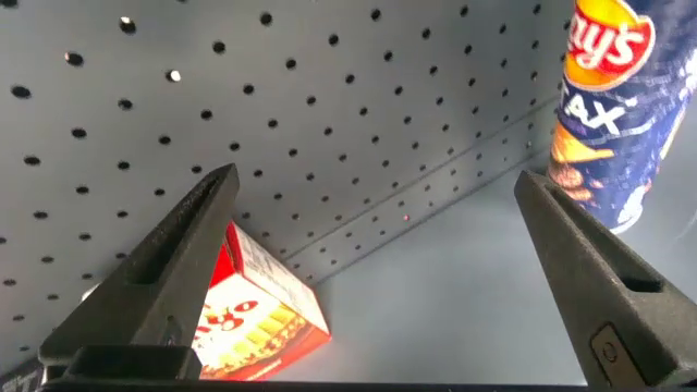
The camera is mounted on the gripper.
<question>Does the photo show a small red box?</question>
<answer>Yes.</answer>
